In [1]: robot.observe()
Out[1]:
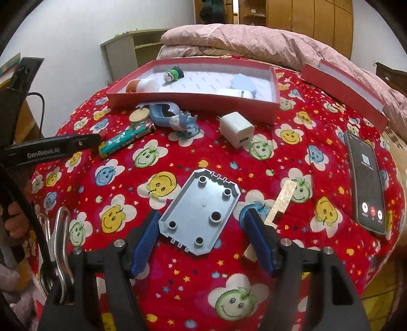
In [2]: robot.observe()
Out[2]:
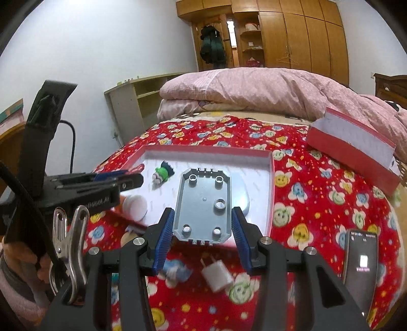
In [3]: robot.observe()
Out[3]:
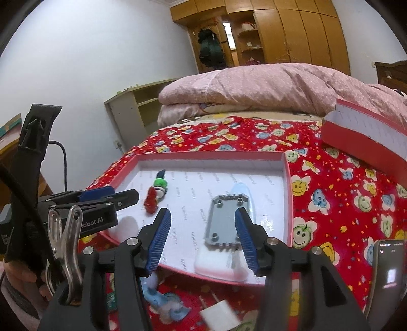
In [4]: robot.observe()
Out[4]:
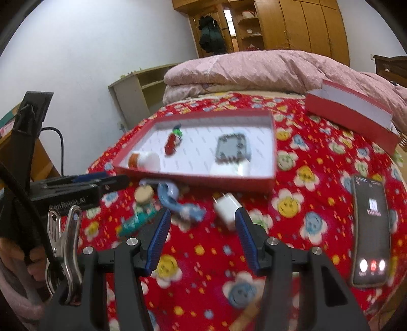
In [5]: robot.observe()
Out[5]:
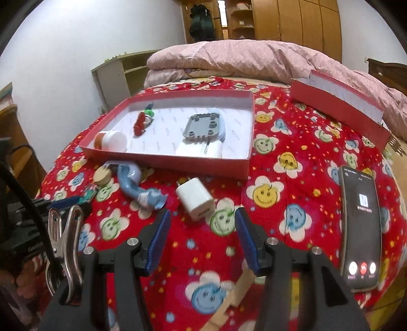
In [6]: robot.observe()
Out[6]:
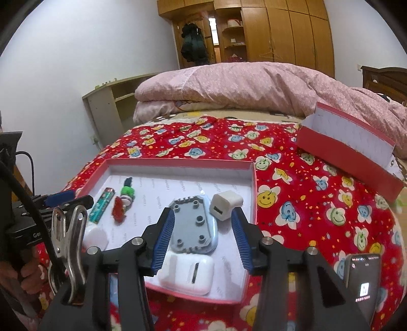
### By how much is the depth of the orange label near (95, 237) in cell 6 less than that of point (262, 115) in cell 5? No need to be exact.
9 centimetres

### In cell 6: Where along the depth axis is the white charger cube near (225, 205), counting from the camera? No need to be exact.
Roughly 16 centimetres

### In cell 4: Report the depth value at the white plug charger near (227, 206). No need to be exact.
Roughly 16 centimetres

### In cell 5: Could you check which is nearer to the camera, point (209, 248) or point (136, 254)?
Point (136, 254)

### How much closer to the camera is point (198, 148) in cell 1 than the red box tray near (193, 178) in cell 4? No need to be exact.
4 centimetres

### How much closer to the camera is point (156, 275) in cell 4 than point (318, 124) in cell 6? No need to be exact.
20 centimetres

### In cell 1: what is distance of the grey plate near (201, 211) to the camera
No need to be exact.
Roughly 12 centimetres

